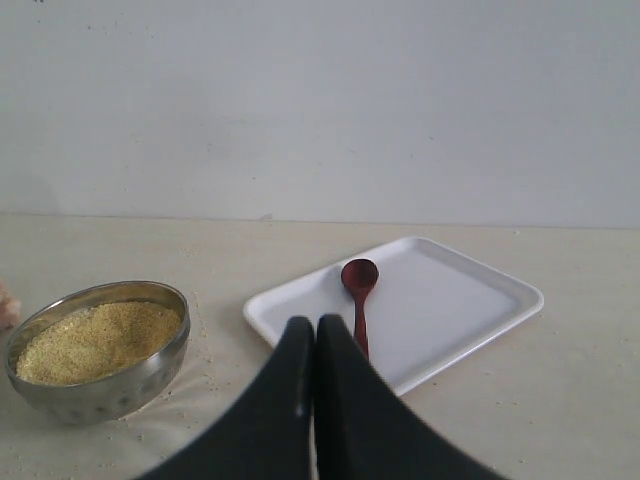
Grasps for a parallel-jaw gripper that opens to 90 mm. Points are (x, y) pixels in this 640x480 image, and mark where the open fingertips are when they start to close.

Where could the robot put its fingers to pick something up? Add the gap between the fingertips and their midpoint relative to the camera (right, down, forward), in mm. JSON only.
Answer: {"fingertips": [[325, 283], [390, 295]], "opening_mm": 75, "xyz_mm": [42, 77, 536]}

